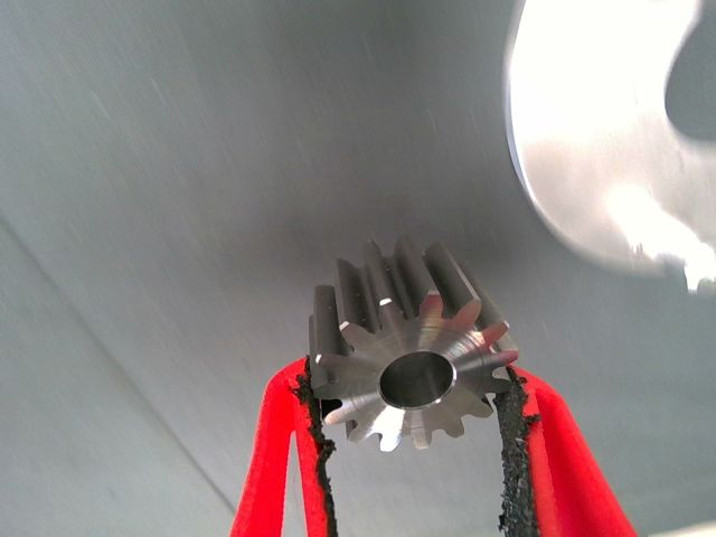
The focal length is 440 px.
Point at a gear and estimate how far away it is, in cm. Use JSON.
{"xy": [404, 352], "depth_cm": 8.3}
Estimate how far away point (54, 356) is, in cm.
15.7
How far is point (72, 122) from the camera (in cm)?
11.9
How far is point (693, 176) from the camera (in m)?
0.135
